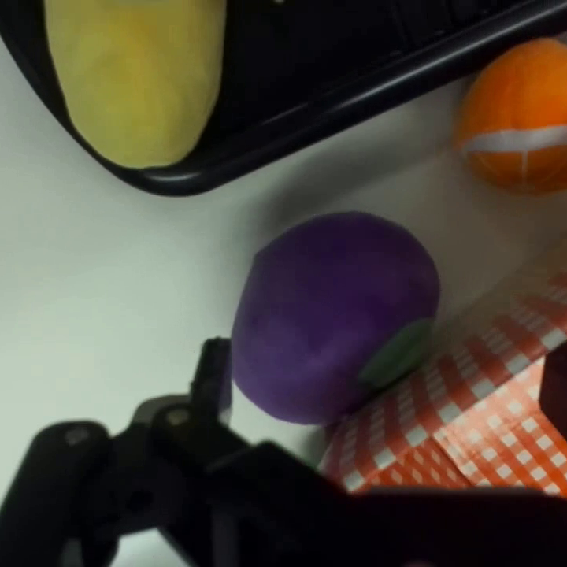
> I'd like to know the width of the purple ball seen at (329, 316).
6.5 cm
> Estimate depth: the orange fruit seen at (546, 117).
17.5 cm
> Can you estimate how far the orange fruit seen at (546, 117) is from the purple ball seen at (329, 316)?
8.9 cm
